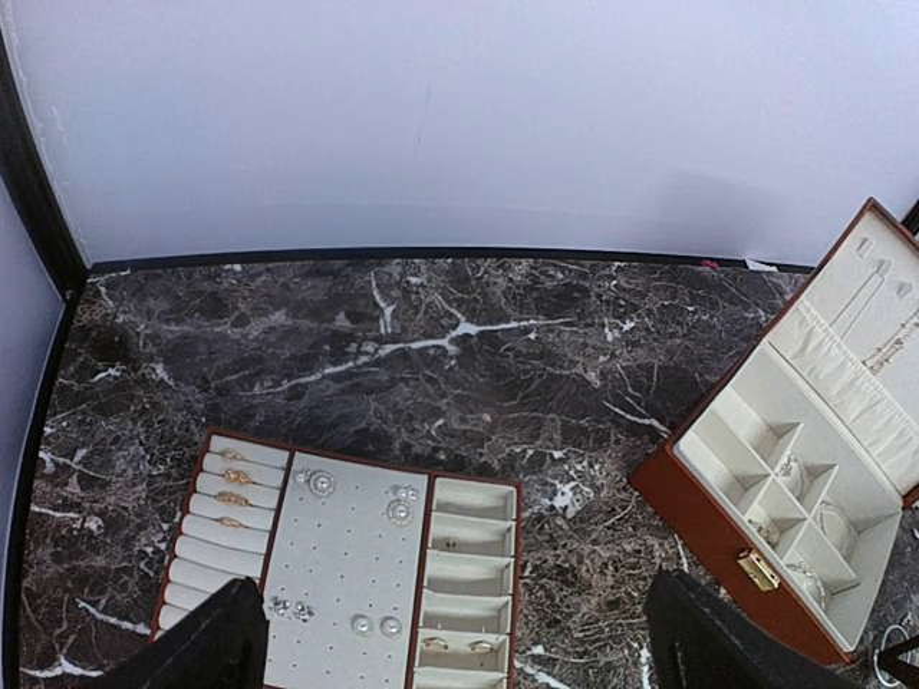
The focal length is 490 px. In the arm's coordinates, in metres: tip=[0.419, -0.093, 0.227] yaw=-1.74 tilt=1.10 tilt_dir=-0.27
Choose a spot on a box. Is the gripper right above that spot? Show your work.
Box: pixel (384, 566)
Going straight down, the gripper lands at: (394, 652)
Error right in the picture ≈ -0.007 m
Error up in the picture ≈ 0.053 m
Picture right, in the arm's axes = (cos(yaw), sin(yaw)) = (cos(-1.74), sin(-1.74)) = (-0.168, -0.986)
Picture up, in the arm's axes = (-sin(yaw), cos(yaw)) = (0.986, -0.168)
Move = error right × picture right + error up × picture up = -0.007 × (-0.168, -0.986) + 0.053 × (0.986, -0.168) = (0.053, -0.002) m
New position = tip + move = (0.419, -0.093) + (0.053, -0.002) = (0.472, -0.095) m
Length of the move = √(0.053² + (-0.002)²) = 0.053 m
Lined up (within 0.02 m)? 0.053 ≥ 0.02, so no
